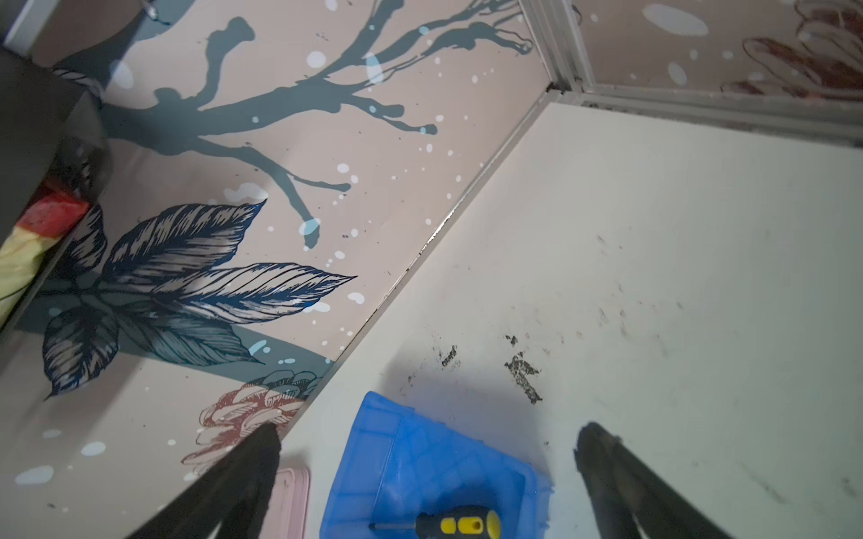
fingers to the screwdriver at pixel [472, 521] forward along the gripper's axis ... 6.9 cm
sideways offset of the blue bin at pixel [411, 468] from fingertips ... Left: 1.6 cm
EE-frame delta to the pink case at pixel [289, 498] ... Left: 17.5 cm, then down: 33.3 cm, then forward: 15.8 cm
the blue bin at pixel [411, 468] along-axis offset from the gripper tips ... 13.5 cm
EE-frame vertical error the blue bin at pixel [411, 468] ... Down: 23.9 cm
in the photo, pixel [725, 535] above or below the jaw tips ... Below
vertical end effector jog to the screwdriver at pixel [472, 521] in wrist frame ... Down: 19.5 cm
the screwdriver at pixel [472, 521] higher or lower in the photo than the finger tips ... Lower
